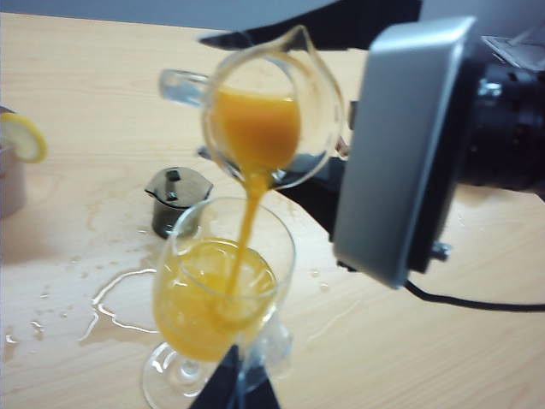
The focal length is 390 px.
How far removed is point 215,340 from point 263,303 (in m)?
0.032

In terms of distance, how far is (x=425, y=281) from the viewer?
0.490m

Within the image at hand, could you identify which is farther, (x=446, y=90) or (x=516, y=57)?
(x=516, y=57)

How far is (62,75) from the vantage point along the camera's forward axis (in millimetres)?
560

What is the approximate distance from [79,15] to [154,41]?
127 millimetres

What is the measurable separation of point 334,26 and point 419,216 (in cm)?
9.4

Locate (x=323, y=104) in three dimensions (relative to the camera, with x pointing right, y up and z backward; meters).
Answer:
(0.022, 0.042, -0.165)

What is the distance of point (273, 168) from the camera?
0.578 feet

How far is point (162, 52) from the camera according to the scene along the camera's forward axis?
673 millimetres

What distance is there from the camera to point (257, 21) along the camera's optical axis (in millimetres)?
803

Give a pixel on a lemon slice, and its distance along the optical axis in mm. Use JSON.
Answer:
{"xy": [20, 136], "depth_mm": 331}

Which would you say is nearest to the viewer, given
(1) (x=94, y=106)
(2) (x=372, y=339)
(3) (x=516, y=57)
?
(2) (x=372, y=339)

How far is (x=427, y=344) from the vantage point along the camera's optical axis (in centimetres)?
42.9

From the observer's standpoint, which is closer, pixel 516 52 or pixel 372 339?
pixel 372 339

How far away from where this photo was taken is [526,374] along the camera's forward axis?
1.439 feet

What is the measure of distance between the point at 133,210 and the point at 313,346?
0.245 m

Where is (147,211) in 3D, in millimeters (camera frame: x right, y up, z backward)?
(-141, -8, -443)

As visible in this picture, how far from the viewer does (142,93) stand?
0.583m
